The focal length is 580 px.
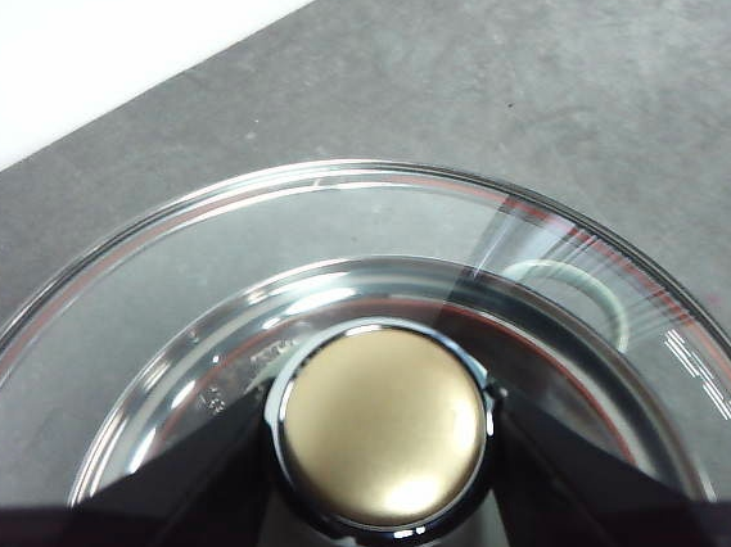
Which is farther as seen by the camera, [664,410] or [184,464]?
[664,410]

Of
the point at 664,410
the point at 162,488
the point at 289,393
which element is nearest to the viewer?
the point at 162,488

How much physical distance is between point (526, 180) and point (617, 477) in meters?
0.46

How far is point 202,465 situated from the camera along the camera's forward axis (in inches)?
3.64

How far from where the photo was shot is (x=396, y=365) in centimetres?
11.2

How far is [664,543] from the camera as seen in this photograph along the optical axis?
0.213ft

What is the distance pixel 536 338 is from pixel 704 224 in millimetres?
373

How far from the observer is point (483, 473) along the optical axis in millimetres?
104

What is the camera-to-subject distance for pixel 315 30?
683mm

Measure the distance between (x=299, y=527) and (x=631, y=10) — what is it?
734 millimetres

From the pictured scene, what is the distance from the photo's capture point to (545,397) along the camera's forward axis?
0.18 meters

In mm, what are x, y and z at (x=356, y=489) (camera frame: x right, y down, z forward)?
(-2, 37, 100)

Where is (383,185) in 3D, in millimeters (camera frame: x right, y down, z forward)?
(7, -32, 214)

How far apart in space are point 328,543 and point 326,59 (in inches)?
23.70

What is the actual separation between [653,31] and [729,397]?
61.1 cm

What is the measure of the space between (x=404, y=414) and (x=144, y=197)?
475 mm

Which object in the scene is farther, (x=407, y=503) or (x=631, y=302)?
(x=631, y=302)

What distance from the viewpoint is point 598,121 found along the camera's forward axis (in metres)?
0.56

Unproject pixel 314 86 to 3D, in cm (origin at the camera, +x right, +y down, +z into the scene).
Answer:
(-5.4, -19.6, 61.5)

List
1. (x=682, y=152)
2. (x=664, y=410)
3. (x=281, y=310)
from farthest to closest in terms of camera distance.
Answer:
(x=682, y=152), (x=281, y=310), (x=664, y=410)

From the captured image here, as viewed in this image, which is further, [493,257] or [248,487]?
[493,257]

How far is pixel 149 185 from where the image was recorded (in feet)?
1.75

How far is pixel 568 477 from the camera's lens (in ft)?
0.29
